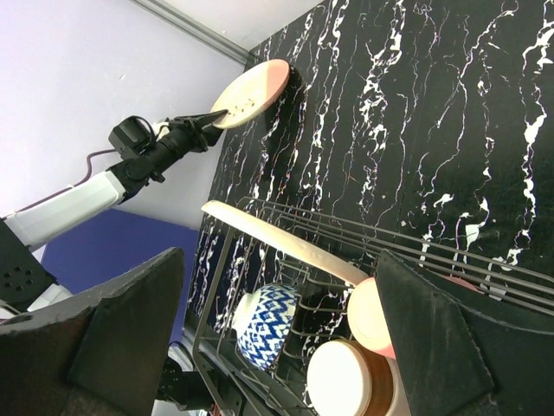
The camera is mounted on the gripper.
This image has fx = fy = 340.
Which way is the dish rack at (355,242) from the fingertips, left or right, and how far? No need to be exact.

From here, 10 cm right.

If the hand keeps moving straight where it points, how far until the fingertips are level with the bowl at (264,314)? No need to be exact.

9 cm ahead.

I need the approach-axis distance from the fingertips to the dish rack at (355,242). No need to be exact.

18 cm from the fingertips.

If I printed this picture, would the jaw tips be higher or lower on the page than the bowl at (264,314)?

The jaw tips are higher in the picture.

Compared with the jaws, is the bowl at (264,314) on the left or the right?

My answer: left.

